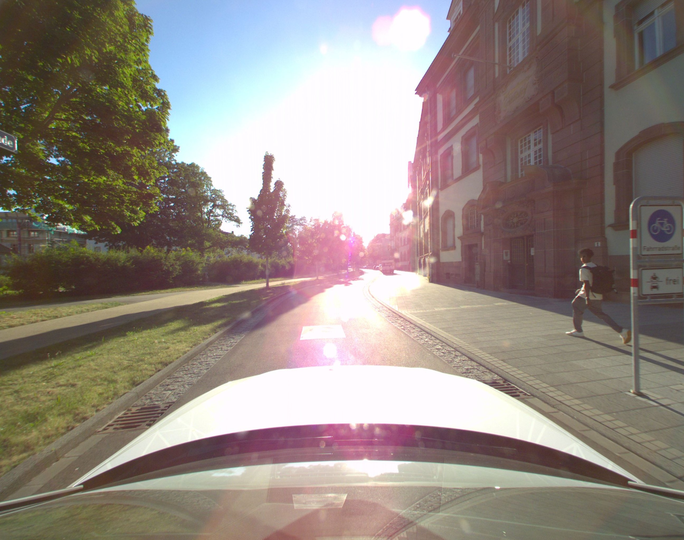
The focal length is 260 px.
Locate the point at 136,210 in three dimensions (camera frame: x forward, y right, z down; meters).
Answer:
(9.91, -8.16, -2.21)

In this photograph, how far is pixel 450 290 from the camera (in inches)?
515

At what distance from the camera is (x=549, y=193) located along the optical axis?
369 inches

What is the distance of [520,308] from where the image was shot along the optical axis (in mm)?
7616

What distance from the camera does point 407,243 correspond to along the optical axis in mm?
66093

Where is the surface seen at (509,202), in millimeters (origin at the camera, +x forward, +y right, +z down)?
(11032, 7001, -2818)

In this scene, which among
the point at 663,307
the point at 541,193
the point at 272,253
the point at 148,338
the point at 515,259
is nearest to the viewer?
the point at 148,338

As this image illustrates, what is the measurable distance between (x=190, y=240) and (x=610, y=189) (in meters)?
60.8

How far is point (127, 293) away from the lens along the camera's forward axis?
1386 cm

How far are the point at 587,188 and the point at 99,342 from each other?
1423cm

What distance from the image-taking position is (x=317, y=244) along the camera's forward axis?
27.6 m

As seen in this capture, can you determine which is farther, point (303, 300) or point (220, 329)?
point (303, 300)

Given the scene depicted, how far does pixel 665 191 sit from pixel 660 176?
0.46 meters

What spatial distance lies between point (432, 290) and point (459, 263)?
14.0 ft

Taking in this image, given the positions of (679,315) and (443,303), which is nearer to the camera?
(679,315)

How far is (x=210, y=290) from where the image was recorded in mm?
16080

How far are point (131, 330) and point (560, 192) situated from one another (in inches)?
539

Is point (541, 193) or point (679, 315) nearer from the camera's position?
point (679, 315)

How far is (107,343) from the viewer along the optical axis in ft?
16.2

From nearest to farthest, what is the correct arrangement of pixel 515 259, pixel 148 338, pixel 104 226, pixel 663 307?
1. pixel 148 338
2. pixel 663 307
3. pixel 104 226
4. pixel 515 259

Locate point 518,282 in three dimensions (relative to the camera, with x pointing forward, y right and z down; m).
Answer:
(11.59, 7.79, 0.63)

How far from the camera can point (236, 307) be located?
953 cm

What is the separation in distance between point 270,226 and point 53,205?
9.06 meters
